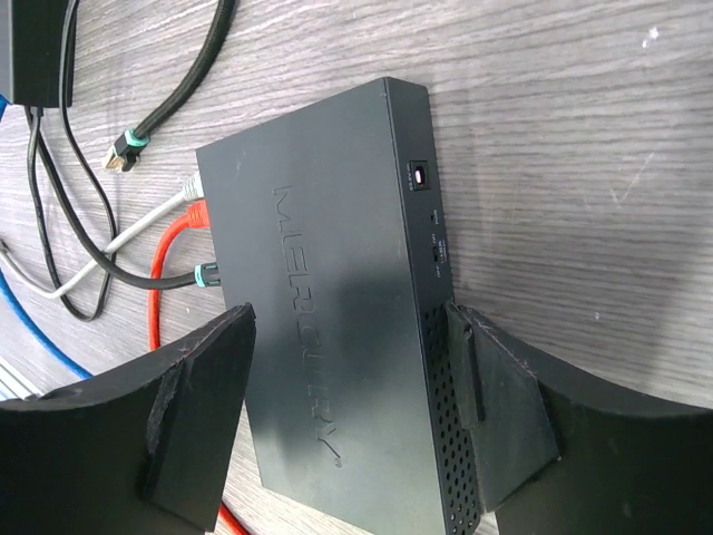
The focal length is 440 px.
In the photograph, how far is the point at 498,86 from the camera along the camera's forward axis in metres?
0.130

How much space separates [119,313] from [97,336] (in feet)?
0.184

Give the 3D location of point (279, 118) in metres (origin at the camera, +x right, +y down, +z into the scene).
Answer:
(-0.027, -0.050, 0.148)

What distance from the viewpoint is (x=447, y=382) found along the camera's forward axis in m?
0.142

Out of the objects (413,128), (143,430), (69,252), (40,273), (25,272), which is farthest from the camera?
(25,272)

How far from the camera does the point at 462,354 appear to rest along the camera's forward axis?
0.131 meters

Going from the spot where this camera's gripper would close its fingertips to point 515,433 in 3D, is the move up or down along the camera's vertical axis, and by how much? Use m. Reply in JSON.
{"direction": "down", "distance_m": 0.017}

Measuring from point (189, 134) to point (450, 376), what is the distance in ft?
0.589

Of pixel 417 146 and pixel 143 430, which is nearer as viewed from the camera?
pixel 143 430

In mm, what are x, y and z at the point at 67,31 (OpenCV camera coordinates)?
(-183, -148, 271)

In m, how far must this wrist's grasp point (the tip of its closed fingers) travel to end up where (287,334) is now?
0.030

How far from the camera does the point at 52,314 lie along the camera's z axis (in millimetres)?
414

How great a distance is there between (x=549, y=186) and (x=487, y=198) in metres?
0.019

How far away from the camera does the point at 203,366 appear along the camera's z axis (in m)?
0.102

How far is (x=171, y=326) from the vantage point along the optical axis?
27.8 cm

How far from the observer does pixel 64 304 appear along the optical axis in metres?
0.392

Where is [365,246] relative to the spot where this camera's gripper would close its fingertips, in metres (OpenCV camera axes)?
(0.005, -0.024, -0.013)

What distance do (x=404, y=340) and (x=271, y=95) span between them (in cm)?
12.2

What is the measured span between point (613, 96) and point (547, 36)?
0.025 meters

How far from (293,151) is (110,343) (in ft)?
0.923

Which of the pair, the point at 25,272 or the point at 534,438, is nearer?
the point at 534,438

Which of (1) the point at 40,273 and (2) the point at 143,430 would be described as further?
(1) the point at 40,273

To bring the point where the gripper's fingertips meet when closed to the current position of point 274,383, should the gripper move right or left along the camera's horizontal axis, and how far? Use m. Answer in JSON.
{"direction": "left", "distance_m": 0.031}

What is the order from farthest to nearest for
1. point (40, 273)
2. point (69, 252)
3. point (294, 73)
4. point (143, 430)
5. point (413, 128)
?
point (40, 273), point (69, 252), point (294, 73), point (413, 128), point (143, 430)

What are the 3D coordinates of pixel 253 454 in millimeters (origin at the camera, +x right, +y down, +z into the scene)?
(-60, 107, 249)

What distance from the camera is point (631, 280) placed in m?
0.119

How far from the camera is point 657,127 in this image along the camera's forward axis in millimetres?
109
